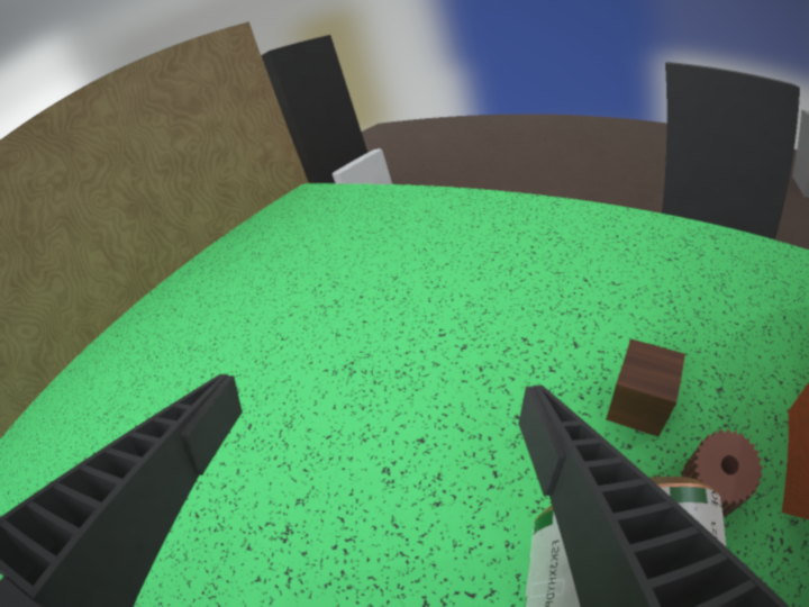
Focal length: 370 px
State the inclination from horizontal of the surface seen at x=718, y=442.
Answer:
roughly 1 degree
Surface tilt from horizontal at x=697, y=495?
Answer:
roughly 24 degrees
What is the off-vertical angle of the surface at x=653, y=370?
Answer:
roughly 90 degrees
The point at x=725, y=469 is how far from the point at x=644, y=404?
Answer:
roughly 53 mm
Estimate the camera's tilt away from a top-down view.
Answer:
roughly 53 degrees
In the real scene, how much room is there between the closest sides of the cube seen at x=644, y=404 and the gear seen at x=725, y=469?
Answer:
roughly 19 mm
